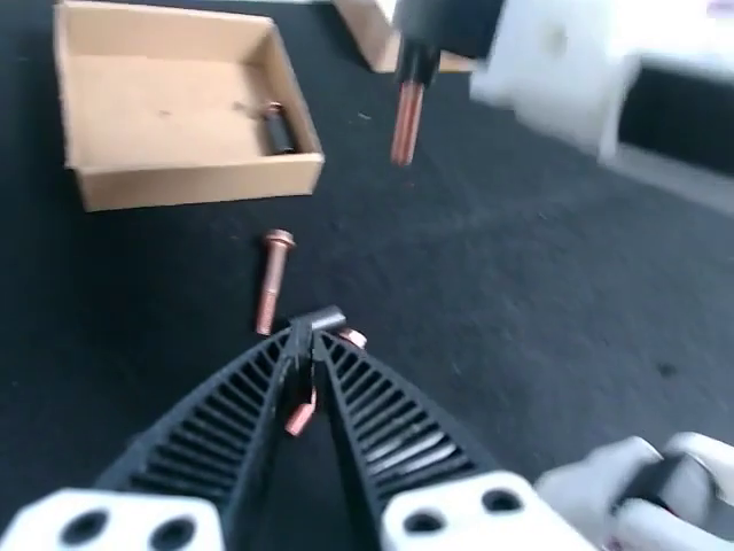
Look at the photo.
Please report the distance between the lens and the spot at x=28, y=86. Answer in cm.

36.8

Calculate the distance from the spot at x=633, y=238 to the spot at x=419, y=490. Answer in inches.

18.6

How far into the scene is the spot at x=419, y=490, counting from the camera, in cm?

8.0

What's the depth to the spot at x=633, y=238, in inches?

18.9

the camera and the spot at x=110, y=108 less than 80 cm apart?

Yep.

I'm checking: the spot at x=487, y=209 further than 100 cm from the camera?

Nope.

